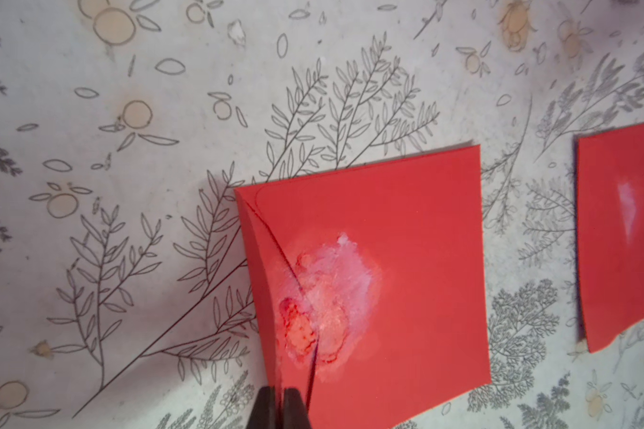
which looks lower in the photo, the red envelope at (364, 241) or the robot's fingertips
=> The robot's fingertips.
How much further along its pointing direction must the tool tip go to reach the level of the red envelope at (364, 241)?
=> Roughly 4.3 cm.
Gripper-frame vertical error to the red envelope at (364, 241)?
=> 2.5 cm up.
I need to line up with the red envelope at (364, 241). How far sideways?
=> 2.9 cm right.
